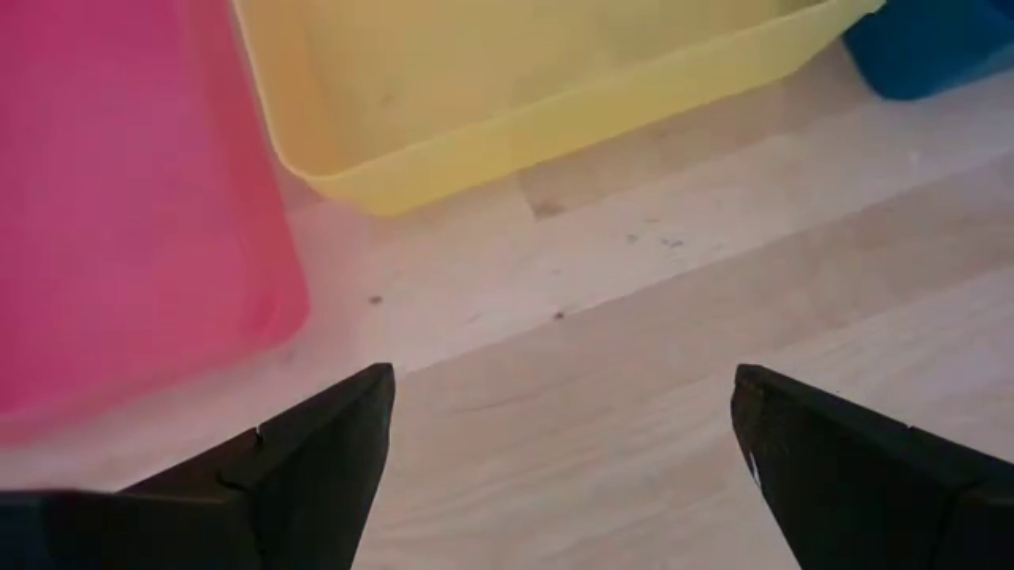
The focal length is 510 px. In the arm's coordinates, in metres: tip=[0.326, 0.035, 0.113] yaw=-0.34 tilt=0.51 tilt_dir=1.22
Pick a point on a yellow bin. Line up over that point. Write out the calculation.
Yellow bin: pixel (428, 94)
Going straight down, the gripper lands at: (533, 377)
Gap right in the picture ≈ -0.051 m
Gap up in the picture ≈ 0.141 m
Picture right, in the arm's axes = (cos(yaw), sin(yaw)) = (cos(-0.34), sin(-0.34)) = (0.943, -0.333)
Picture up, in the arm's axes = (-sin(yaw), cos(yaw)) = (0.333, 0.943)
Move = gap right · picture right + gap up · picture up = -0.051 · (0.943, -0.333) + 0.141 · (0.333, 0.943) = (-0.001, 0.150) m
Target = tip + move = (0.326, 0.035) + (-0.001, 0.150) = (0.325, 0.185) m
Distance to move = √((-0.001)² + 0.150²) = 0.150 m
Lined up before moving (within 0.02 m)? 0.150 ≥ 0.02, so no
